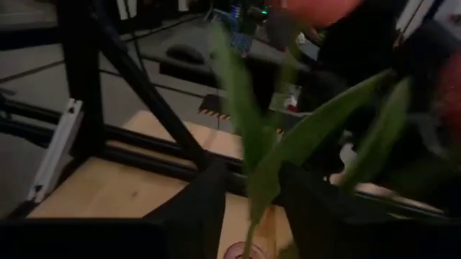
- Along the gripper's forward direction, how far do the fingertips have left to the leaf near column 301, row 139?
- around 3.0 cm
- Where is the leaf near column 301, row 139 vertically relative to where my hand is pointing, in the wrist camera image?
- 0.3 cm up
- Find the left/right offset of the leaf near column 301, row 139 relative to the tips of the gripper.
- 2.9 cm to the right
